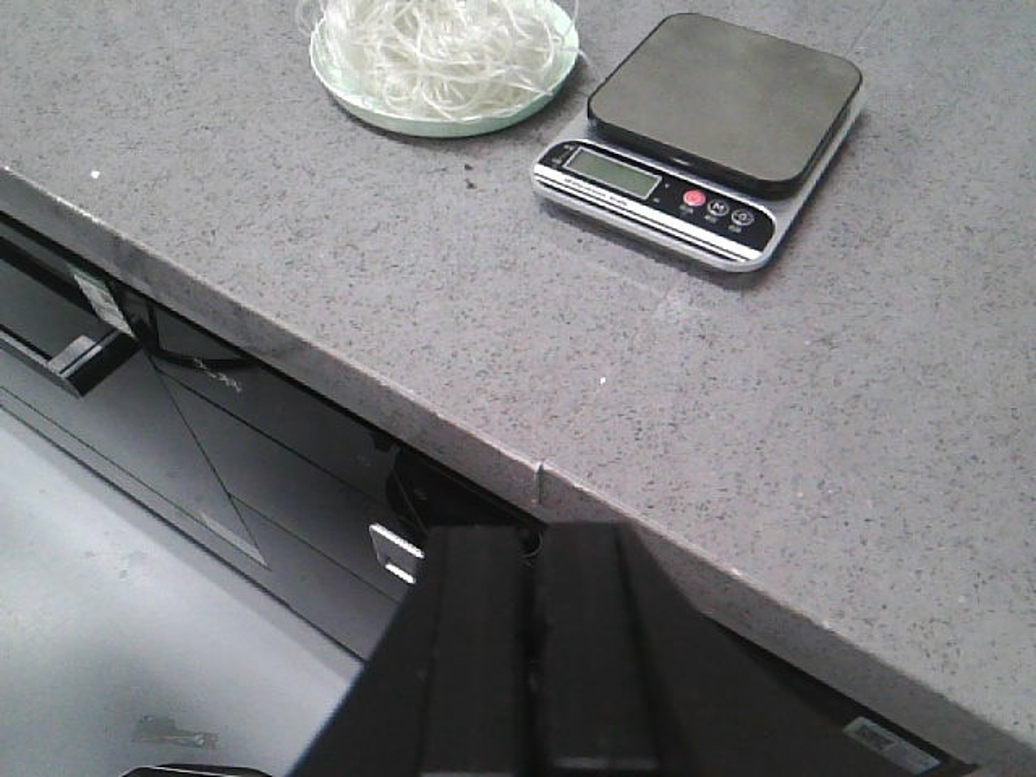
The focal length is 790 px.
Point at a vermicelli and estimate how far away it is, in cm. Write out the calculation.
Pixel: (441, 44)
Opposite edges: (327, 60), (568, 60)
Size in pixels = 568 - 327 = 241 px
True size ≈ 15.9 cm
Depth = focal length * true size / size in pixels = 790 * 15.9 / 241 = 52.1 cm
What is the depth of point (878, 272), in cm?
44.9
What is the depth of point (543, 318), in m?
0.43
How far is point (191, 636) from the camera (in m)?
1.19
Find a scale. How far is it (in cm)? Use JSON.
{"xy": [704, 138], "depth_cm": 46.4}
